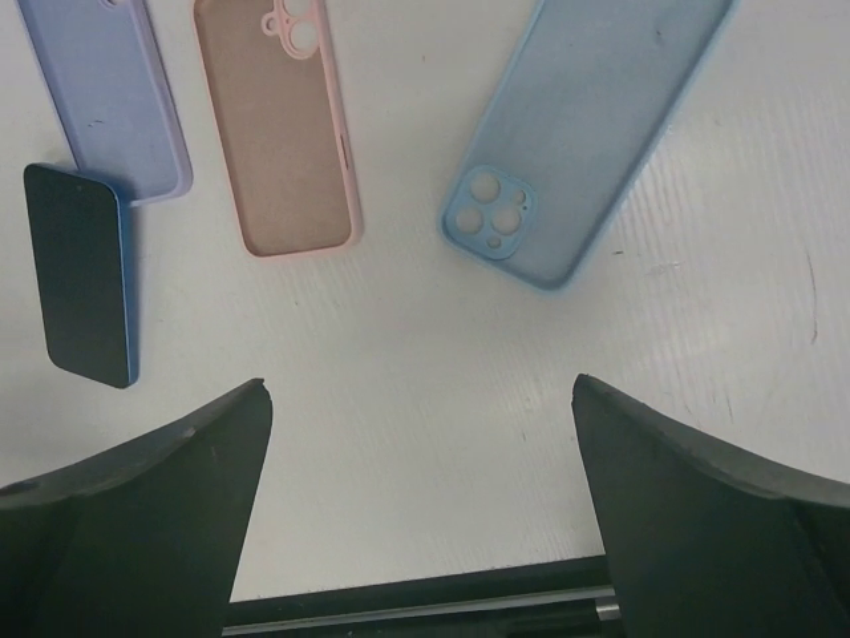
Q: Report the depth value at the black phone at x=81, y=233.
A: approx. 12.9 in
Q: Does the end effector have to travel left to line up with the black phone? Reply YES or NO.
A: YES
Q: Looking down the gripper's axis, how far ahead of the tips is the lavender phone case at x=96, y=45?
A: approx. 9.5 in
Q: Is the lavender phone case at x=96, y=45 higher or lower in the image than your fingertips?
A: higher
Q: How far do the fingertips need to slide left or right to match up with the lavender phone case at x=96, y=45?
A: 7.7 in left
